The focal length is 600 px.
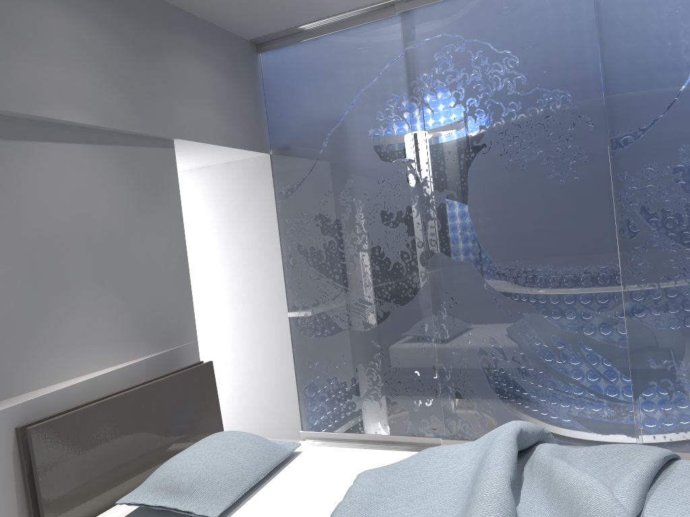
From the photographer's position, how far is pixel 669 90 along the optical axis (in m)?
2.99

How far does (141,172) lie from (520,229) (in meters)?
2.07

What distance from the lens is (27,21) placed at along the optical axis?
2.42 metres

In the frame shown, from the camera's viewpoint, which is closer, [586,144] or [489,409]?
[586,144]

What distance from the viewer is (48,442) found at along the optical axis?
85.3 inches

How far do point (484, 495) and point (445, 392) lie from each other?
190 cm

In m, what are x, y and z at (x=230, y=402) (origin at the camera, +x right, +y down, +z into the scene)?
(-0.85, 1.07, 4.42)

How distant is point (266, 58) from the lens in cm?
403

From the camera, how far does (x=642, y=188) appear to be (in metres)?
3.08

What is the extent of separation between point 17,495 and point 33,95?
1.54 m

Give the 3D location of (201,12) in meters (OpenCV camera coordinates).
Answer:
(-0.83, -1.42, 3.44)

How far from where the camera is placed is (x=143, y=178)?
3015mm

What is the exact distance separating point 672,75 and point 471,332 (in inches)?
67.4

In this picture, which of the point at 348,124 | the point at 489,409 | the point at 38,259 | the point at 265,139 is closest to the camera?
the point at 38,259

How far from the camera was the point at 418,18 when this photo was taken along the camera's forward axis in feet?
11.6

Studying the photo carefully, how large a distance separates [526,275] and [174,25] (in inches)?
94.7

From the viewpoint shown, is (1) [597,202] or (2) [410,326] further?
(2) [410,326]

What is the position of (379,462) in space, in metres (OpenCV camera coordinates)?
(0.14, 0.85, 2.48)

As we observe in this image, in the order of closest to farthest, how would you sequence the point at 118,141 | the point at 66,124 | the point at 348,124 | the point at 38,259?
the point at 38,259 → the point at 66,124 → the point at 118,141 → the point at 348,124

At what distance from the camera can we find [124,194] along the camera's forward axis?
9.49 feet

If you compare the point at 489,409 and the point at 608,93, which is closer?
the point at 608,93

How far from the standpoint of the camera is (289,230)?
4056 millimetres

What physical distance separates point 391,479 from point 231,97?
2.54 m
